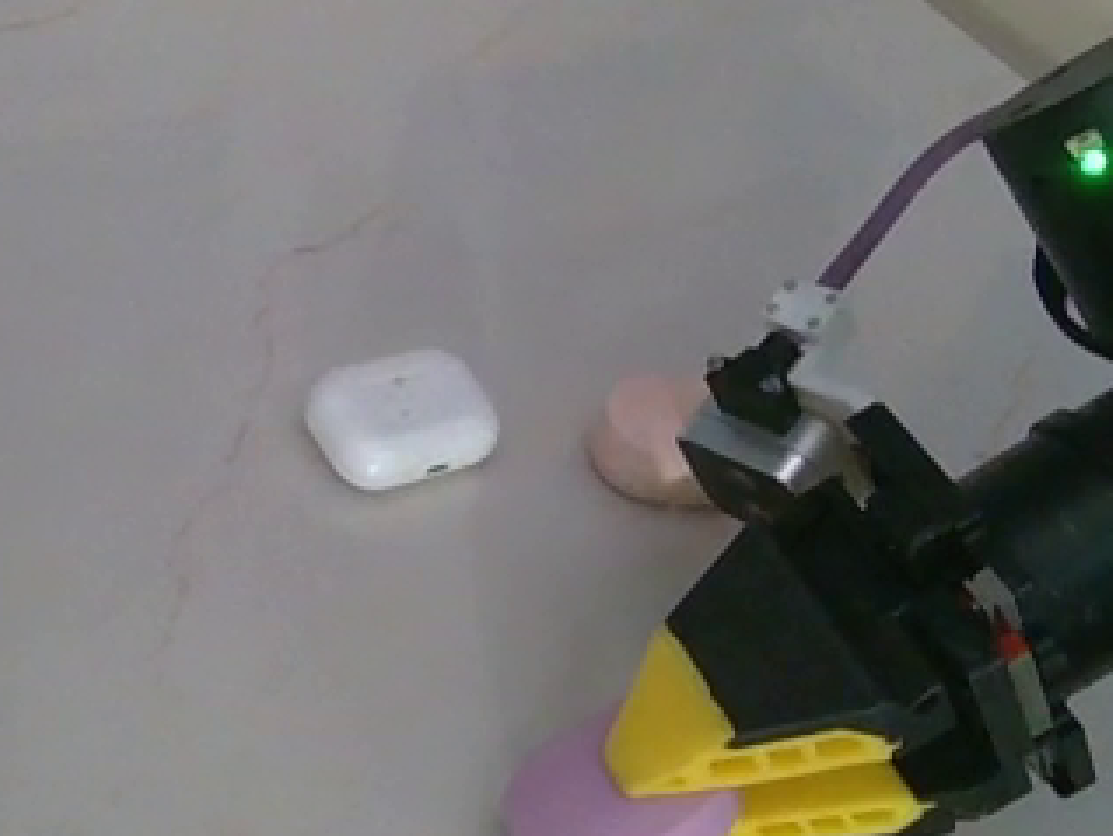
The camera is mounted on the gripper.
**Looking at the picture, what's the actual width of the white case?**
~58 mm.

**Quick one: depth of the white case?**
~428 mm.

